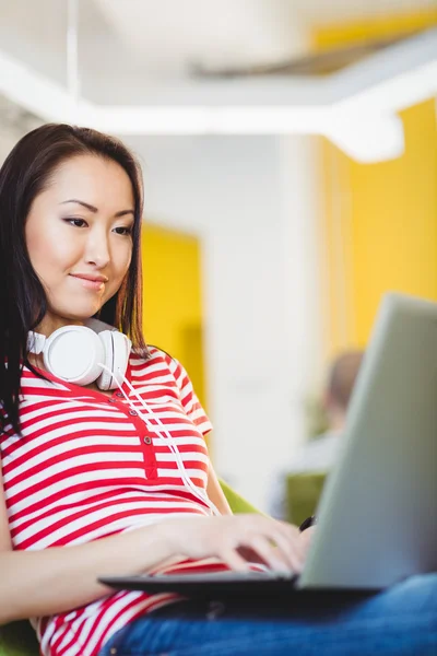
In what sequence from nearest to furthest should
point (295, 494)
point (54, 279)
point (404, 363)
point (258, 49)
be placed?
point (404, 363) < point (54, 279) < point (295, 494) < point (258, 49)

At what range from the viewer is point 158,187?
6.86m

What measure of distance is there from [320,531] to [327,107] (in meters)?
1.81

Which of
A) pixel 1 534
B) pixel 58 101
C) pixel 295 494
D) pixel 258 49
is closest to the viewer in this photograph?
pixel 1 534

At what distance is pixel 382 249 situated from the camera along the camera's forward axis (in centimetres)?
712

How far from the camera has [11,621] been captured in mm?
1367

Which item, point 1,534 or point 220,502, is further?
point 220,502

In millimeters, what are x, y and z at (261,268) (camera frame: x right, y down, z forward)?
(311, -429, 6859)

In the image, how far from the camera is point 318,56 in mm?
5555

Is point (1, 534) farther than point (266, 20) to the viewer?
No

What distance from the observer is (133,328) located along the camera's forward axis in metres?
1.76

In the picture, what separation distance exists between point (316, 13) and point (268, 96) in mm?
4857

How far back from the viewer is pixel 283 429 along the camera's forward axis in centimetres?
668

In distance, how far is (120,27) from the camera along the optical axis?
17.4 ft

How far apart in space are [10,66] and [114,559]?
1.32 meters

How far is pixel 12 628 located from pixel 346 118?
1676 millimetres

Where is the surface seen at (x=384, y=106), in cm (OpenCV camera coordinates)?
(43, -57, 246)

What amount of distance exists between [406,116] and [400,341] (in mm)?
6324

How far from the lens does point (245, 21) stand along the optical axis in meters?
6.12

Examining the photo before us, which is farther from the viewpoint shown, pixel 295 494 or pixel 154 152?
pixel 154 152

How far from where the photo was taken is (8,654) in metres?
1.33

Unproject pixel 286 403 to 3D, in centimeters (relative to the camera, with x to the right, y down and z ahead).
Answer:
(48, 53, 668)

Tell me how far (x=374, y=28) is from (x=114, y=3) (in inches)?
116
